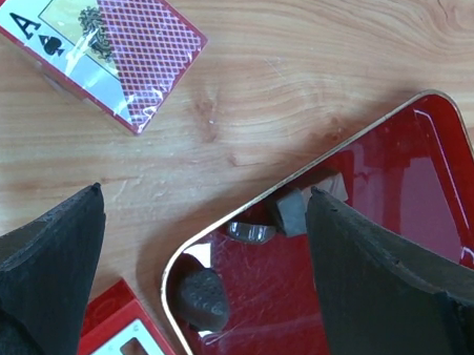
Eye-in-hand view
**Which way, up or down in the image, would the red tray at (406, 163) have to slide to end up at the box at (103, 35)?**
Up

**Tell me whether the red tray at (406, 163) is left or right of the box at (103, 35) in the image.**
Right

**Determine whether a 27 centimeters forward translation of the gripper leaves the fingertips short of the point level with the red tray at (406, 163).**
No

